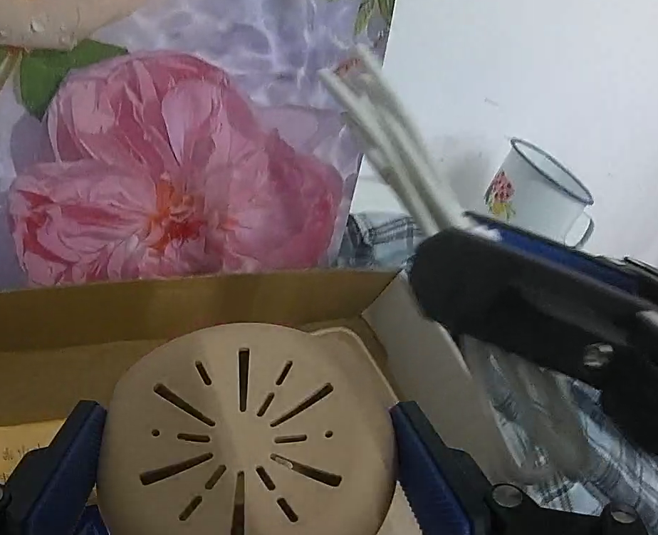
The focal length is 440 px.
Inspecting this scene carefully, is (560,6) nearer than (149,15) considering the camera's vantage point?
No

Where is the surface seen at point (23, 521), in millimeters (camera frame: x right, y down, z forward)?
(-52, 45, 53)

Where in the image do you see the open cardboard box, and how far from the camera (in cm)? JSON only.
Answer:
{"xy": [142, 318], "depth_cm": 17.3}

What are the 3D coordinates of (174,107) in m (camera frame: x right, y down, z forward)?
(-0.068, -0.075, 0.183)

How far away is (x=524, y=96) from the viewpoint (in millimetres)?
457

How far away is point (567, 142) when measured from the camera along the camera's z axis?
57.4 cm

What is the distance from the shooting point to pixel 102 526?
108 millimetres

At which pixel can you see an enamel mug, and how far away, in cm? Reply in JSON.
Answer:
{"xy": [537, 193], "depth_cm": 37.7}

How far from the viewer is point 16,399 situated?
13.6 centimetres

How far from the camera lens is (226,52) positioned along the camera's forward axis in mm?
183

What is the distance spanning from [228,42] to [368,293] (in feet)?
0.487

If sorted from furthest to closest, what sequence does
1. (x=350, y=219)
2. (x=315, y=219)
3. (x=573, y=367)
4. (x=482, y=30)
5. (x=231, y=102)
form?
(x=482, y=30) > (x=350, y=219) > (x=315, y=219) > (x=231, y=102) > (x=573, y=367)

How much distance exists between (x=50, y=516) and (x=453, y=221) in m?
0.102

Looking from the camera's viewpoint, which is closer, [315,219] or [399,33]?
[315,219]

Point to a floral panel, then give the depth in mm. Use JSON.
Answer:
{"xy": [120, 43], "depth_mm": 156}

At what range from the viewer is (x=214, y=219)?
0.221 metres

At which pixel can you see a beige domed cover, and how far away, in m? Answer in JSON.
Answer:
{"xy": [248, 464], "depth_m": 0.092}

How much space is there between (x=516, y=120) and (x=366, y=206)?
251 millimetres

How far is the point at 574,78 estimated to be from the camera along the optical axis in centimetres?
47.6

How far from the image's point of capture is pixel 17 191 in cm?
15.9

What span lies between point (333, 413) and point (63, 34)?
0.585 ft
